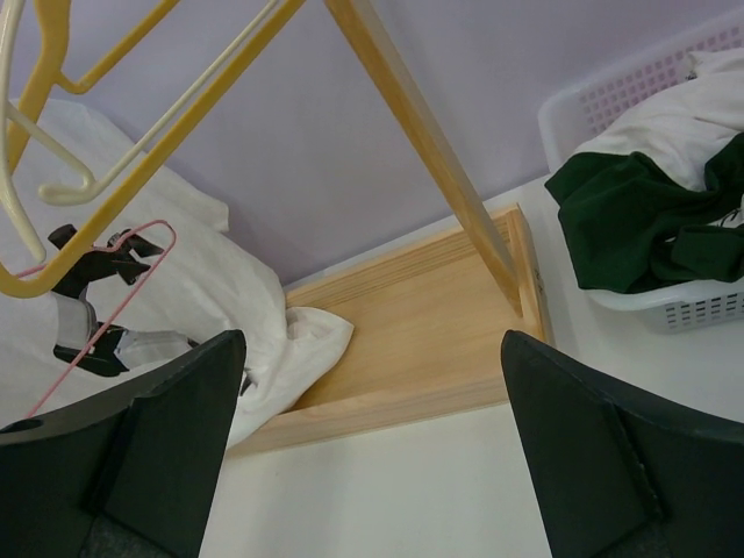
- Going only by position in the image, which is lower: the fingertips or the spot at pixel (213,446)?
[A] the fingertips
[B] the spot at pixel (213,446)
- B
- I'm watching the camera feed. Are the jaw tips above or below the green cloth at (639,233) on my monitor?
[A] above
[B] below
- B
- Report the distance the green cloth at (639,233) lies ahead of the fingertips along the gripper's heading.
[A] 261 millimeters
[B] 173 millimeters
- B
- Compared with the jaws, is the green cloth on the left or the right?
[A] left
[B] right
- B
